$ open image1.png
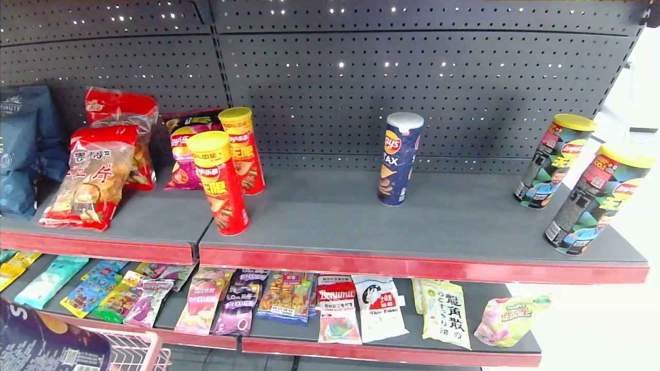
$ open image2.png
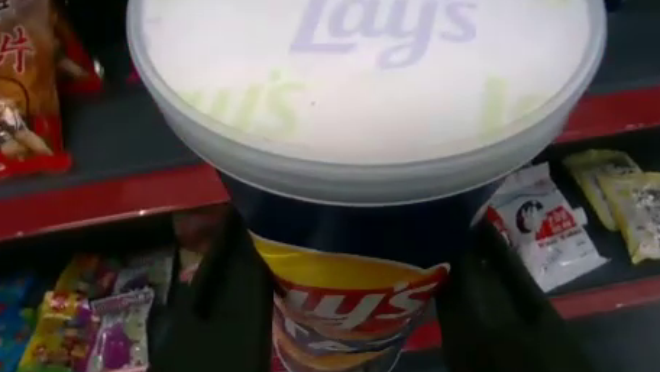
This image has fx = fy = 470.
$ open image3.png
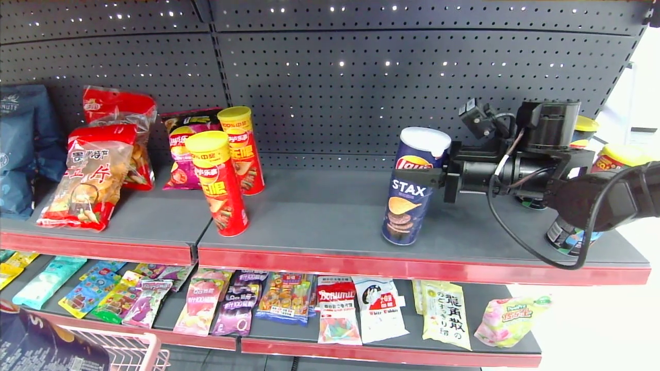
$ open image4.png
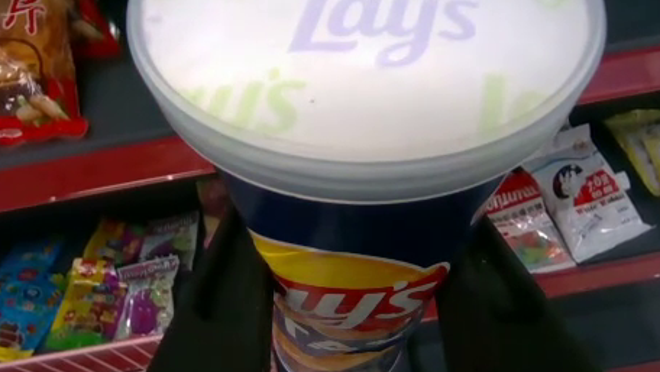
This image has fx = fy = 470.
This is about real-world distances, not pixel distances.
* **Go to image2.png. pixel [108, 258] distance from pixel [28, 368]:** 224 millimetres
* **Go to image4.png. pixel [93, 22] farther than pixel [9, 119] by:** 108 millimetres
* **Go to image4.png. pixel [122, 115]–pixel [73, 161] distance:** 65 millimetres
